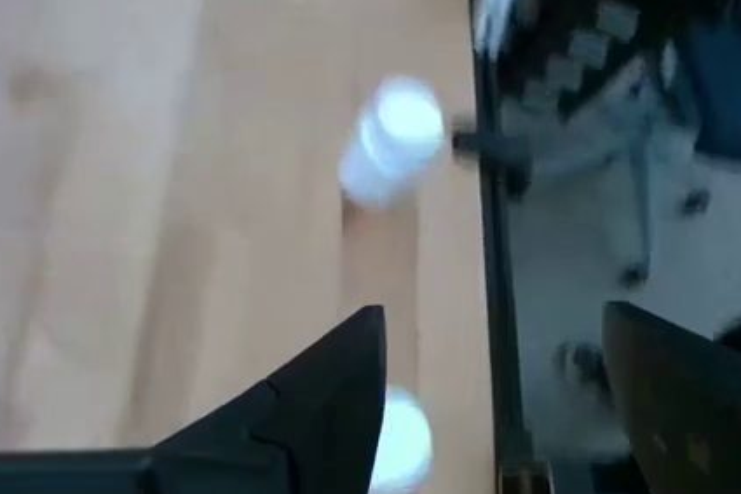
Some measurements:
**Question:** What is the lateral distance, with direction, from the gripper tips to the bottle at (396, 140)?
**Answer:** It's 3.2 cm left.

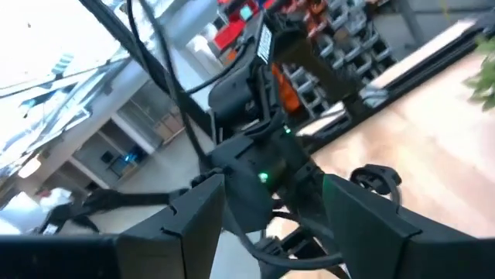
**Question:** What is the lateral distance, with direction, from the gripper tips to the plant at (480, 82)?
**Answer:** It's 32.7 cm right.

